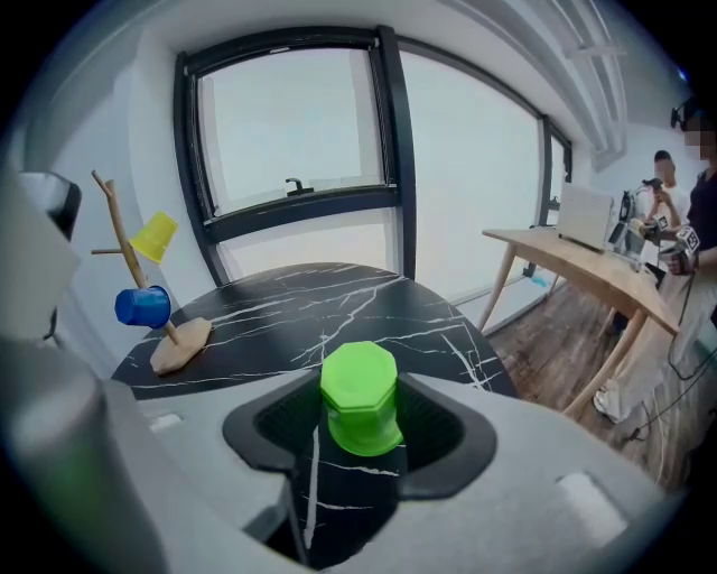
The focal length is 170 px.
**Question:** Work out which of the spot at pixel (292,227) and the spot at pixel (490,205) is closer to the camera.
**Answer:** The spot at pixel (292,227)

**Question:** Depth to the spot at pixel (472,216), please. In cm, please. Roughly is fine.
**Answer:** 94 centimeters

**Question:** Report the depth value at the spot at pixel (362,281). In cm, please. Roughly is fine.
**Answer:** 38 centimeters

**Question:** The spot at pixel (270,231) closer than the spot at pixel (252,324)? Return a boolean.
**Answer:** False

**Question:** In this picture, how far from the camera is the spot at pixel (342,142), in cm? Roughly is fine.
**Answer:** 62 centimeters

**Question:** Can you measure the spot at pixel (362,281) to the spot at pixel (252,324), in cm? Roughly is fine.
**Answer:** 24 centimeters

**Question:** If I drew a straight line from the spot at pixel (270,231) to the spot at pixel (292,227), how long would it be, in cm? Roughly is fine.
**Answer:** 10 centimeters

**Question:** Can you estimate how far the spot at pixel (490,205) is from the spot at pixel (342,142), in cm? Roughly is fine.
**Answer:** 105 centimeters

